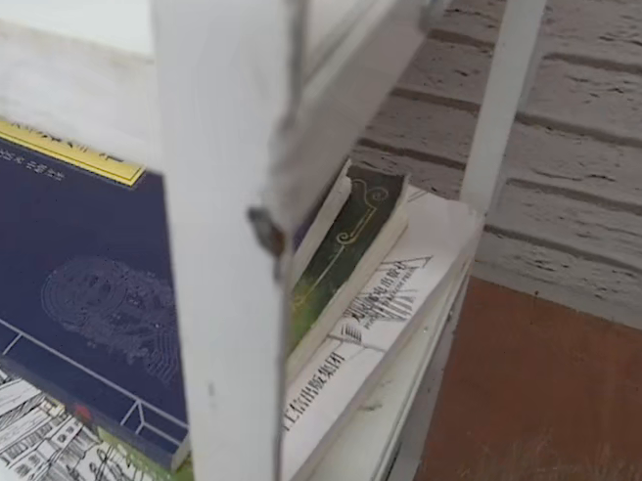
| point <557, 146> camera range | 51 cm |
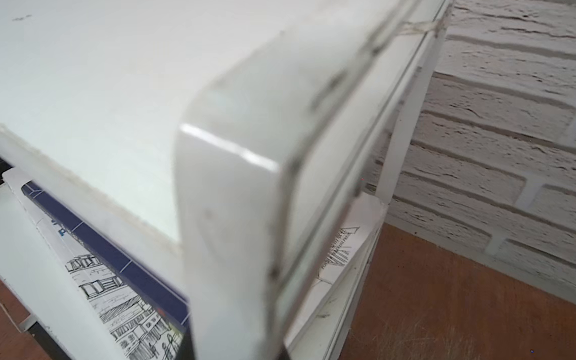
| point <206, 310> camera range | 5 cm |
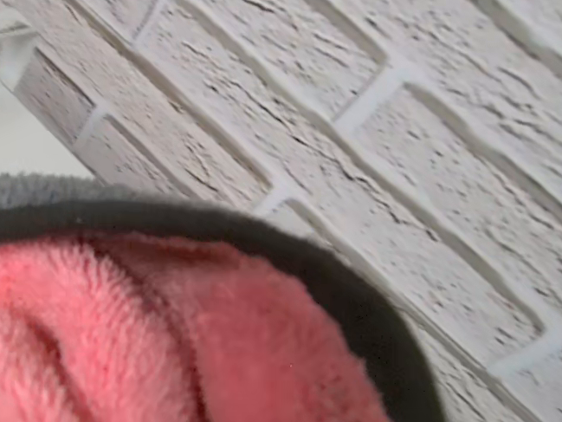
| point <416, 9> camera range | 37 cm |
